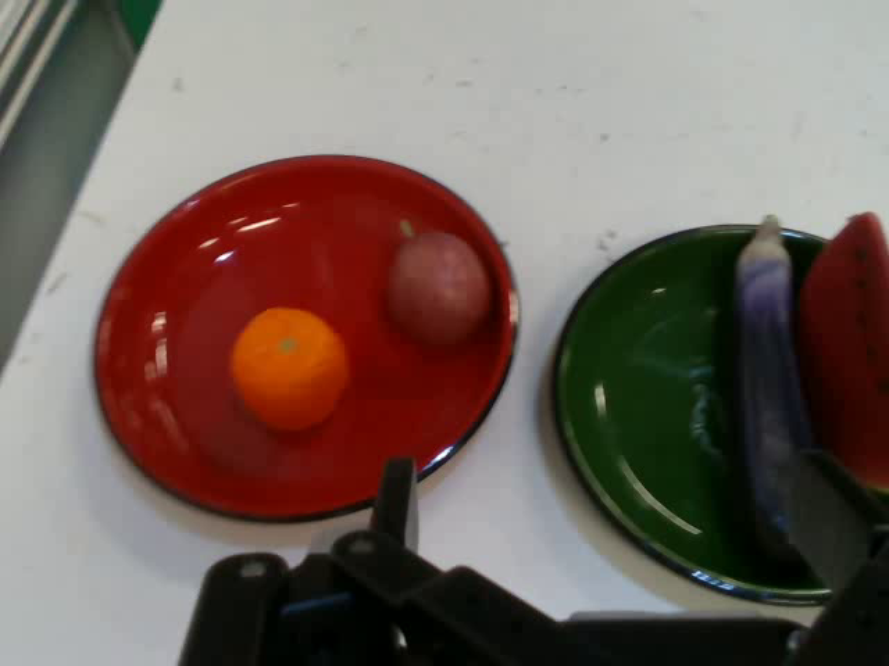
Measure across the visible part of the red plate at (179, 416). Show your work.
True size ~ 23.4 cm
Edges: (115, 435), (493, 238)
Apparent size = sqrt((493 - 115)**2 + (435 - 238)**2) = 426 px
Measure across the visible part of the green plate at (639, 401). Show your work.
True size ~ 19.1 cm
Edges: (639, 247), (708, 587)
Apparent size = sqrt((708 - 639)**2 + (587 - 247)**2) = 347 px
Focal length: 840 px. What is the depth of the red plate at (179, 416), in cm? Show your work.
Depth = focal length * true size / apparent size = 840 * 23.4 / 426 = 46.1 cm
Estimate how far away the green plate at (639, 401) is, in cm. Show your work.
Depth = focal length * true size / apparent size = 840 * 19.1 / 347 = 46.2 cm
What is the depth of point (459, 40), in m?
0.64
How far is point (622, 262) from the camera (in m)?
0.48
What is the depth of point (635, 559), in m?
0.43
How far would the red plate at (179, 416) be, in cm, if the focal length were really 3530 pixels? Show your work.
Depth = focal length * true size / apparent size = 3530 * 23.4 / 426 = 193.9 cm
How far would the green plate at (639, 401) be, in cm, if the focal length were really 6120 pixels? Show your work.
Depth = focal length * true size / apparent size = 6120 * 19.1 / 347 = 336.9 cm
